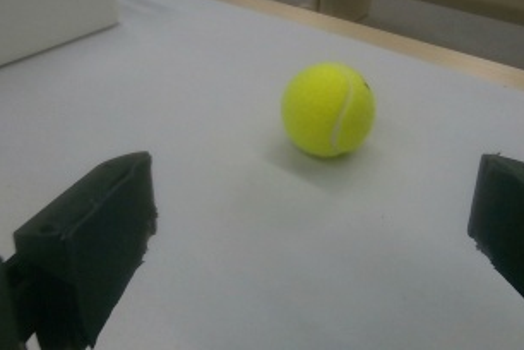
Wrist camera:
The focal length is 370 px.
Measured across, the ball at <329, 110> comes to 0.063 m.
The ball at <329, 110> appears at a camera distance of 0.240 m.
